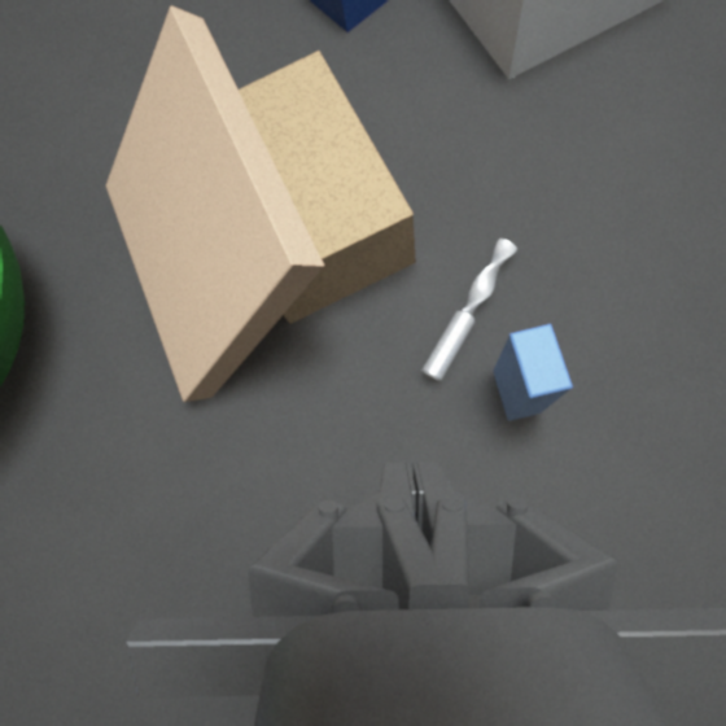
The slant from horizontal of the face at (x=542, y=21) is 90°.
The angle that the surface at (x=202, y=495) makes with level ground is 0°.
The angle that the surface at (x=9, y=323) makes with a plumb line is 21°.
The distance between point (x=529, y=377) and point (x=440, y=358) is 0.062 metres.
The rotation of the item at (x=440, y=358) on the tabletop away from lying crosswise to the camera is 59°.
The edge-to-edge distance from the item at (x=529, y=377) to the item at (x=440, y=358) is 0.019 metres.
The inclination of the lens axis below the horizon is 73°.
